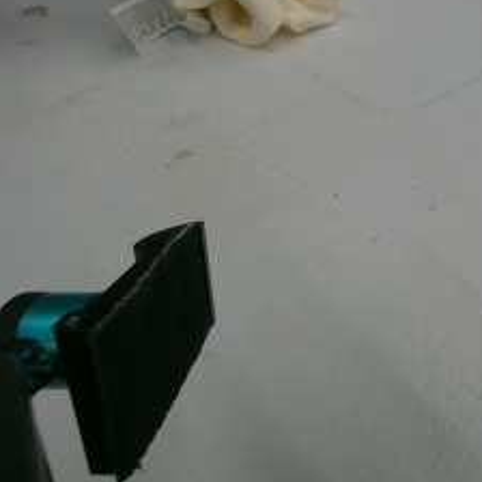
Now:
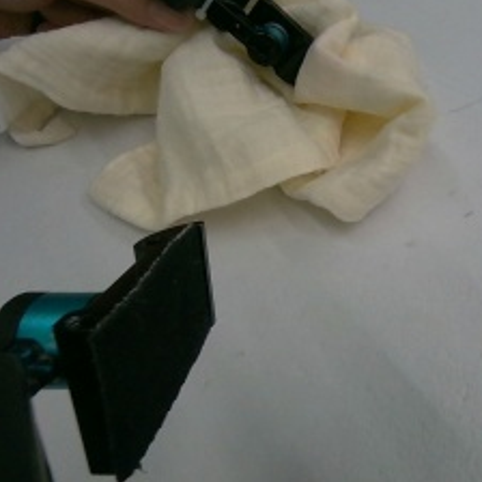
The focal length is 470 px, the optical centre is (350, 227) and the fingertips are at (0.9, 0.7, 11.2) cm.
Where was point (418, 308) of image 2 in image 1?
[381, 301]
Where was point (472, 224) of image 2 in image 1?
[435, 217]
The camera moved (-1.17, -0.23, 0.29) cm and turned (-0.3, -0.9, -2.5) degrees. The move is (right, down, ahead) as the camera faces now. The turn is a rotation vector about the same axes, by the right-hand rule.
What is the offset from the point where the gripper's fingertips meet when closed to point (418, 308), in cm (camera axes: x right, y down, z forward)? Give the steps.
Same point in image 1: (381, 301)
Lens distortion: small
Without the rotation = (381, 301) rotated by (0.3, 0.9, 2.5) degrees = (385, 300)
Shift in x = 385 - 418 = -33 px
Pixels from centre = 385 - 350 = 35 px
Depth = (focal length × move right - pixels from centre × move ahead) / shift = (470 × (-1.17) - 35 × 0.29) / (-33) = (-549.9 - 10.15) / (-33) = -560.05 / (-33) = 17.0 cm
Right of the camera = (x - centre x) × depth / focal length = (418 - 350) × 17.0 / 470 = 2.5 cm
Down from the camera = (y - centre y) × depth / focal length = (308 - 227) × 17.0 / 470 = 2.9 cm
Offset = (right, down, depth) - fingertips = (2.5, 2.9, 17.0) - (0.9, 0.7, 11.2) = (1.6, 2.2, 5.8) cm
Between the fingers? no
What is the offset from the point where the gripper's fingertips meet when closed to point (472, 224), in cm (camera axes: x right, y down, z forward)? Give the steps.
Same point in image 1: (435, 217)
Lens distortion: small
Without the rotation = (435, 217) rotated by (0.3, 0.9, 2.5) degrees = (443, 218)
Shift in x = 443 - 472 = -29 px
Pixels from centre = 443 - 350 = 93 px
Depth = (focal length × move right - pixels from centre × move ahead) / shift = (470 × (-1.17) - 93 × 0.29) / (-29) = (-549.9 - 26.97) / (-29) = -576.87 / (-29) = 19.9 cm
Right of the camera = (x - centre x) × depth / focal length = (472 - 350) × 19.9 / 470 = 5.2 cm
Down from the camera = (y - centre y) × depth / focal length = (224 - 227) × 19.9 / 470 = -0.1 cm
Offset = (right, down, depth) - fingertips = (5.2, -0.1, 19.9) - (0.9, 0.7, 11.2) = (4.3, -0.8, 8.7) cm
Between the fingers? no
